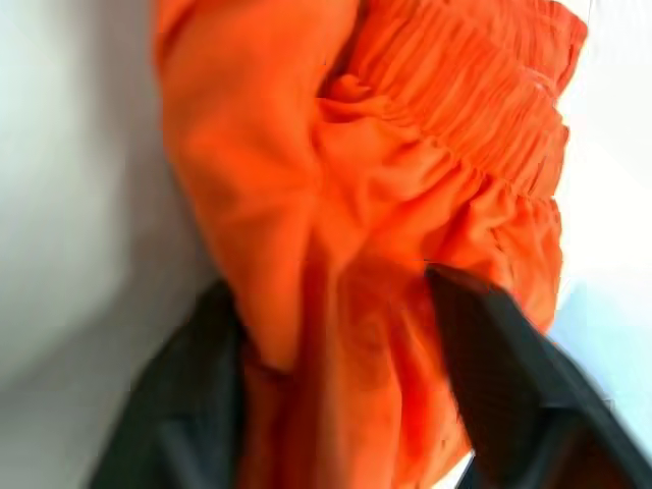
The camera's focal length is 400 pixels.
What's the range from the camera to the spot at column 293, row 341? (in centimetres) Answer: 7.4 centimetres
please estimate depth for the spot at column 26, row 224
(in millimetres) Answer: 66 millimetres
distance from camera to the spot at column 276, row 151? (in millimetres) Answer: 70 millimetres
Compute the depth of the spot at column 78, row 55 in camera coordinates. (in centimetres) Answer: 6.9 centimetres
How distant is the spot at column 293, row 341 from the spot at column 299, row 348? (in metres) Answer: 0.002 metres
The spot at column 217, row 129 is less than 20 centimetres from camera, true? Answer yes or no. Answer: yes
